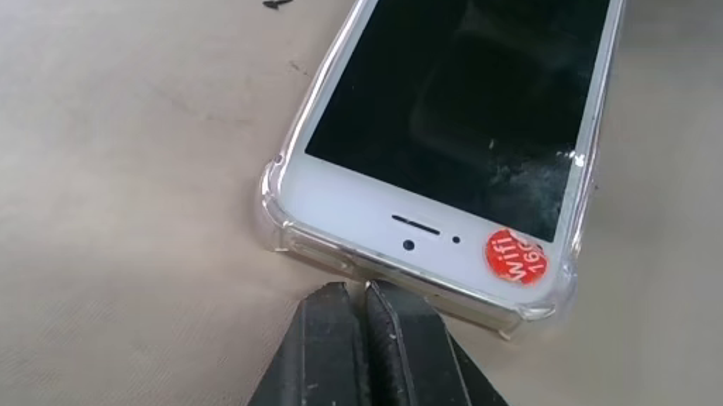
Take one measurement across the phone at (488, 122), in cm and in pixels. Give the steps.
Actual size: about 6.0 cm
Edges: (309, 91), (596, 142)
Size in pixels = sqrt((596 - 309)^2 + (142 - 91)^2) = 291 px
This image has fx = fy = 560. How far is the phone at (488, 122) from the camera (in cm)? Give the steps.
Depth = focal length * actual size / size in pixels = 560 * 6.0 / 291 = 11.5 cm
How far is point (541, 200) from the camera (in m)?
0.106
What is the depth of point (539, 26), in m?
0.125
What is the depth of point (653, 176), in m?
0.119
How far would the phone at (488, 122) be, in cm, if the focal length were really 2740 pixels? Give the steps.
Depth = focal length * actual size / size in pixels = 2740 * 6.0 / 291 = 56.5 cm
